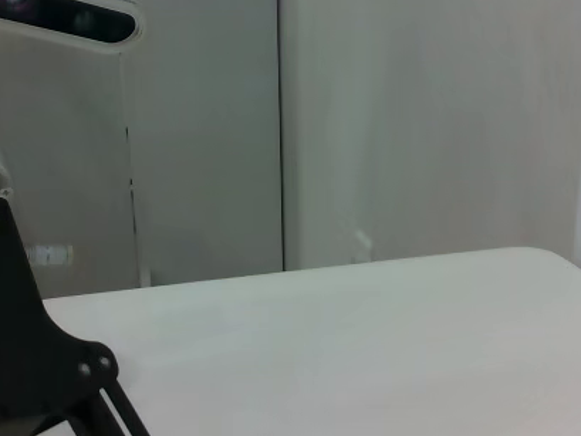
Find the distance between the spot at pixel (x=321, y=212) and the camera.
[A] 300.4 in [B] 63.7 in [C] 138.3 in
B
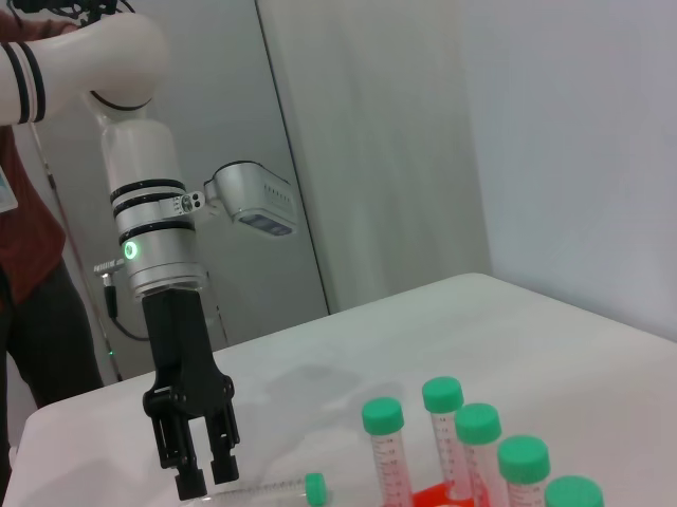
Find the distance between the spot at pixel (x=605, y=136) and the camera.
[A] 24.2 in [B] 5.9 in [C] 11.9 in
A
